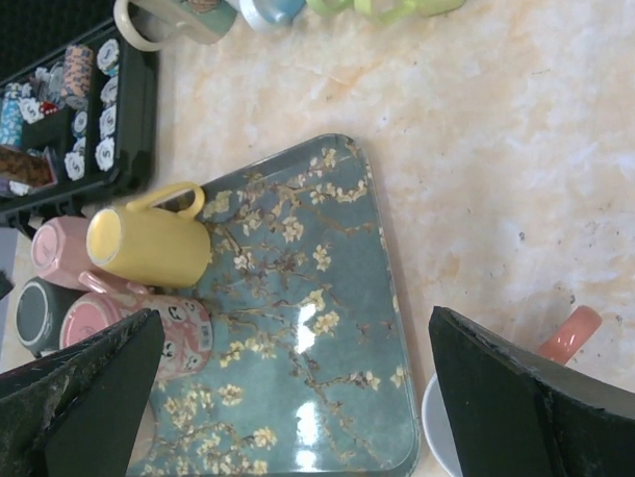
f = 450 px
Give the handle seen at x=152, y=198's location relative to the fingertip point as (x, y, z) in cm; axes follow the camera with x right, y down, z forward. [-14.7, -7.4, 29.0]
